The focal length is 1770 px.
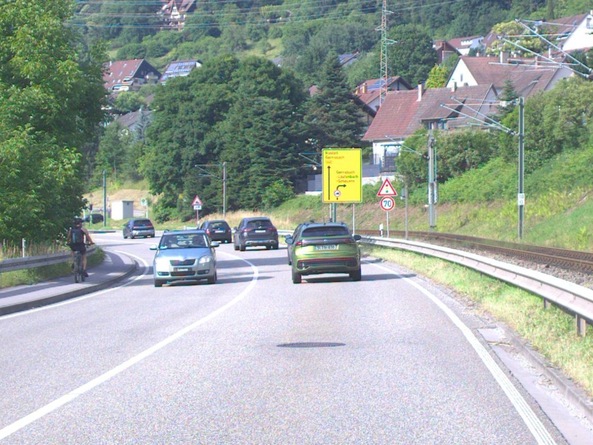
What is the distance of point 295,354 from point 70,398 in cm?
503

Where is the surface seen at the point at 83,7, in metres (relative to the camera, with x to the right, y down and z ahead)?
(-7.61, -7.63, 63.72)

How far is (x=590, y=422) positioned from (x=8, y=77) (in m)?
40.5

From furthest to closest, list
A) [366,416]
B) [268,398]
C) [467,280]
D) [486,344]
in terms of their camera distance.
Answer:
[467,280]
[486,344]
[268,398]
[366,416]

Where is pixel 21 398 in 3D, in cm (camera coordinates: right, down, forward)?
(-234, 148, 1515)

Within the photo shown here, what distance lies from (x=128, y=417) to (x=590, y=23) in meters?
47.0

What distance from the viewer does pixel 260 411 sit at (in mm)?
13799

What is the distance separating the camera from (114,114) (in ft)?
213

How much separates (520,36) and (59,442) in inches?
1955

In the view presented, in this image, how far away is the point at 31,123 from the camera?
5196cm

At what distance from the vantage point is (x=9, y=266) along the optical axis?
4173 centimetres

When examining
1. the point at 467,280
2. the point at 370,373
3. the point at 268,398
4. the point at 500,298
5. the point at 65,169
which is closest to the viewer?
the point at 268,398

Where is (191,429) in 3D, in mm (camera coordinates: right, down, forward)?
(-755, 1479, 12776)

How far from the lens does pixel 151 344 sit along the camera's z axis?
21.8 m

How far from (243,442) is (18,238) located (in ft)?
127

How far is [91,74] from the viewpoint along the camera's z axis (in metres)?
59.5

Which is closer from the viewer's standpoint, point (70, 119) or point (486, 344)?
point (486, 344)

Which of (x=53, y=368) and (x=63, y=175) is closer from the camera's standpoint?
(x=53, y=368)

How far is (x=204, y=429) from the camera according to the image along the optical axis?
12748 mm

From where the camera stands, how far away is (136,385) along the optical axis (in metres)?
16.2

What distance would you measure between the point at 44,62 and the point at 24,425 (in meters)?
46.7

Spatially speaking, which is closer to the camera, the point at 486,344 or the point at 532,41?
the point at 486,344

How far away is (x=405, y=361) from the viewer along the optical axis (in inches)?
738
